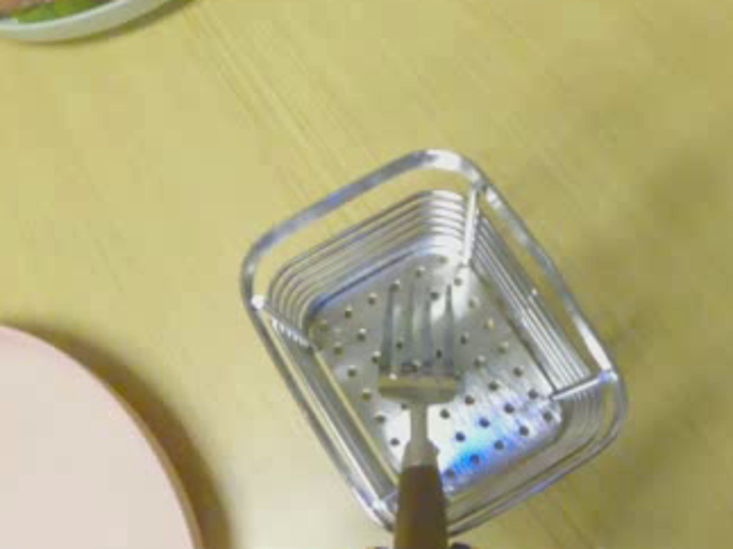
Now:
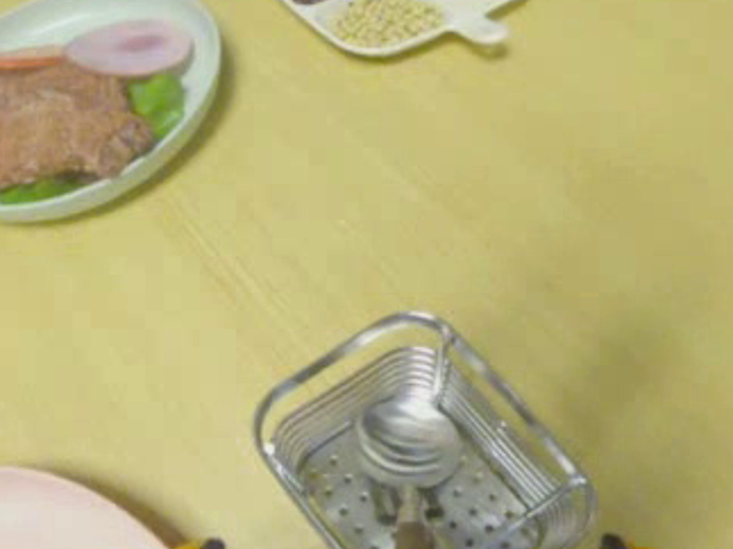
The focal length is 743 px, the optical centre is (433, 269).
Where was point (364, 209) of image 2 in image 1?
[409, 38]
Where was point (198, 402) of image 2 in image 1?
[208, 235]
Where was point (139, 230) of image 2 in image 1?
[164, 49]
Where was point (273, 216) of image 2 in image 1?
[309, 41]
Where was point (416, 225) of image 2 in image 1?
[465, 58]
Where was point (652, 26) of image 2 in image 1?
out of view
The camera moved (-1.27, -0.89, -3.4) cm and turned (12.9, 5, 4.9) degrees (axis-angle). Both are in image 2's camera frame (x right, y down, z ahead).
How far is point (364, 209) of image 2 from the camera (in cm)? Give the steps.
In image 1: (409, 38)
Lens distortion: too large to triangulate
Estimated depth ≈ 39.1 cm
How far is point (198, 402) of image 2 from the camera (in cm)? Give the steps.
In image 1: (208, 235)
Lens distortion: too large to triangulate
Estimated depth ≈ 32.7 cm
